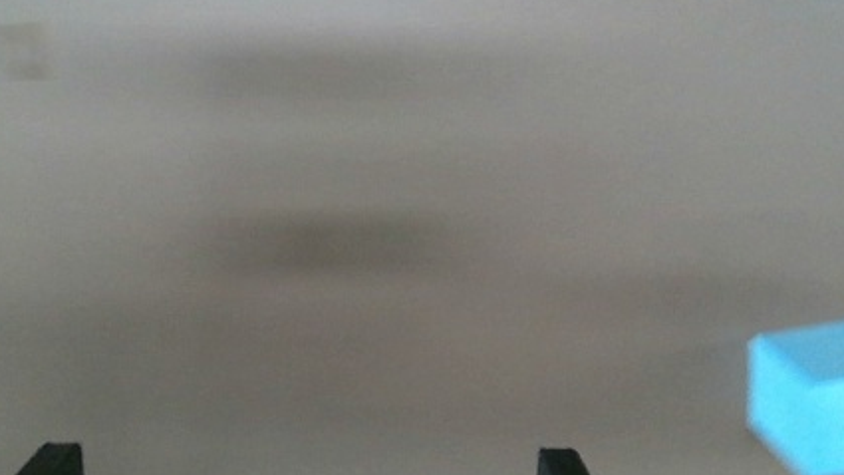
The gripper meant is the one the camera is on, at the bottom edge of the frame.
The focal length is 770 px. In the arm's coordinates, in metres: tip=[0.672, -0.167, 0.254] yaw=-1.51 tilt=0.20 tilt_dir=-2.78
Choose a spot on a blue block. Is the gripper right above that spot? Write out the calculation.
Blue block: at (835, 392)
Where the gripper would land: (312, 151)
Offset right in the image ≈ 0.281 m
Offset up in the image ≈ -0.130 m
Image right, in the arm's axes = (cos(yaw), sin(yaw)) = (cos(-1.51), sin(-1.51)) = (0.061, -0.998)
Image up, in the arm's axes = (-sin(yaw), cos(yaw)) = (0.998, 0.061)
Move = offset right * image right + offset up * image up = 0.281 * (0.061, -0.998) + (-0.130) * (0.998, 0.061) = (-0.113, -0.288) m
New position = tip + move = (0.672, -0.167) + (-0.113, -0.288) = (0.559, -0.455) m
Distance to move = sqrt((-0.113)^2 + (-0.288)^2) = 0.309 m
Lined up (within 0.02 m)? 0.309 >= 0.02, so no
